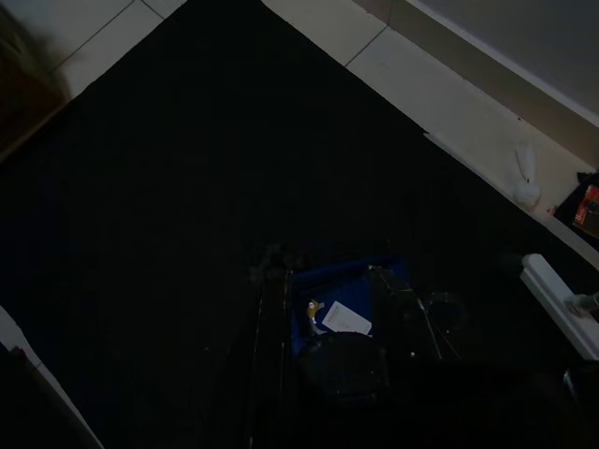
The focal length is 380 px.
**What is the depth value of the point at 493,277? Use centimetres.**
70.0

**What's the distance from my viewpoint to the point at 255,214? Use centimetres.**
77.1

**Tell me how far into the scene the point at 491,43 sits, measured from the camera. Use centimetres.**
70.9

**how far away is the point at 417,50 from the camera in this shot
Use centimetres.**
84.2

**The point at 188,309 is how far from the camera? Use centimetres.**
73.8

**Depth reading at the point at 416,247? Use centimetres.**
72.5

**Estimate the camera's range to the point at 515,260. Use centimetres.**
70.2

